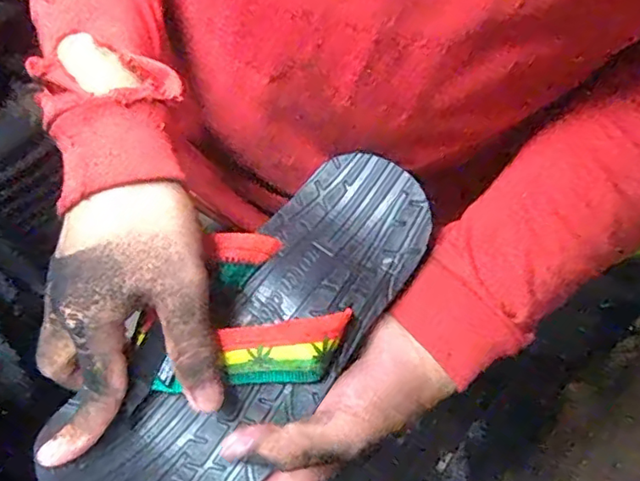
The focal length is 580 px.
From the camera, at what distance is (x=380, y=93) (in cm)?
29.6

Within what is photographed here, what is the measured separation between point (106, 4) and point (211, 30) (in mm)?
55

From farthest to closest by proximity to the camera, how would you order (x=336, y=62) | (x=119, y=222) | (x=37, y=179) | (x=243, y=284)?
(x=37, y=179) > (x=243, y=284) > (x=336, y=62) > (x=119, y=222)

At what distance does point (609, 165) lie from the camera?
30.7cm

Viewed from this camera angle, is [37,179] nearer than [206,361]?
No

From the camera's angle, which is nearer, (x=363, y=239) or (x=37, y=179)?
(x=363, y=239)

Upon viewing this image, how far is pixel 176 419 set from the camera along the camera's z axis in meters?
0.29

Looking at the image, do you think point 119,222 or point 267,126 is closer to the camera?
point 119,222

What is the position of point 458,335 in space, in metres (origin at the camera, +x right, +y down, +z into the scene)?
(0.071, 0.050, 0.312)

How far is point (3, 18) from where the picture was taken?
56.9 centimetres

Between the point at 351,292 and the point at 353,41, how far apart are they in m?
0.12

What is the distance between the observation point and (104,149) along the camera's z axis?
24.6 cm

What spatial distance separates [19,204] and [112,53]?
0.61 metres

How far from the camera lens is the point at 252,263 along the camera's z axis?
307 millimetres

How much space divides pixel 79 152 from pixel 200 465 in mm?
164

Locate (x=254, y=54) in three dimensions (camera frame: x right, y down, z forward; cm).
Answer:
(-3.3, -9.2, 29.0)

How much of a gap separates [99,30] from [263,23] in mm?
75

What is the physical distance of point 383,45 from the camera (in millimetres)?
273

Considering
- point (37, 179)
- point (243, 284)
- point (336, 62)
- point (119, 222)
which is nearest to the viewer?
point (119, 222)

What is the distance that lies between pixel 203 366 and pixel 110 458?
0.07 meters

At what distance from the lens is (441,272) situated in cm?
32.6

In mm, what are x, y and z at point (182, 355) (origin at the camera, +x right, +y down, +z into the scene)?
(-63, 53, 259)

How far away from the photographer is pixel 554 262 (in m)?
0.31
